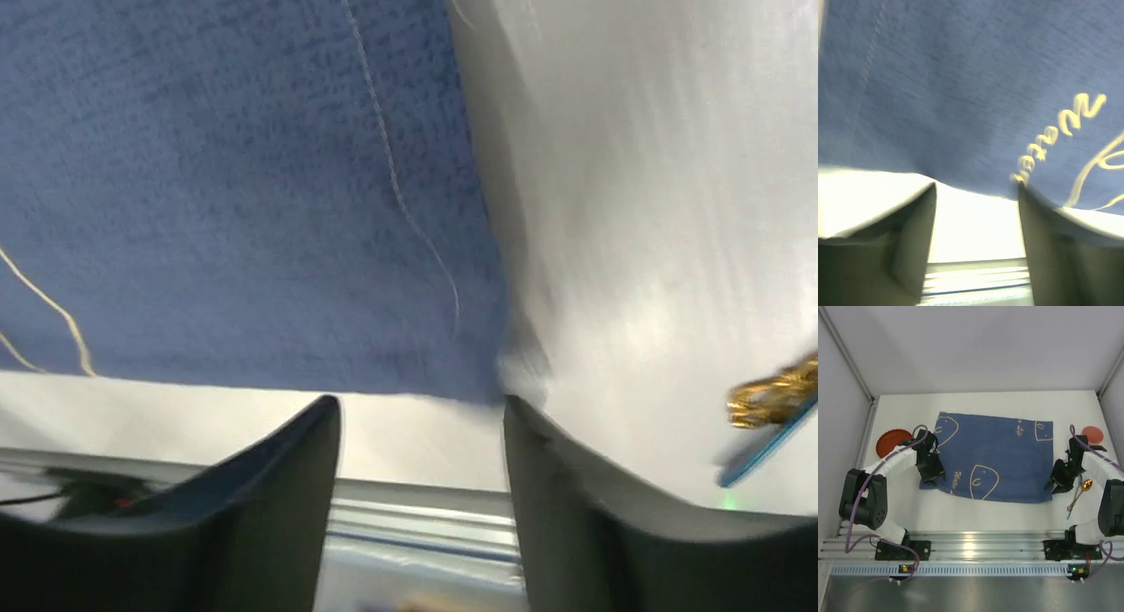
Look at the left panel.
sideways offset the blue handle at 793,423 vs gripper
Right: 4.5 inches.
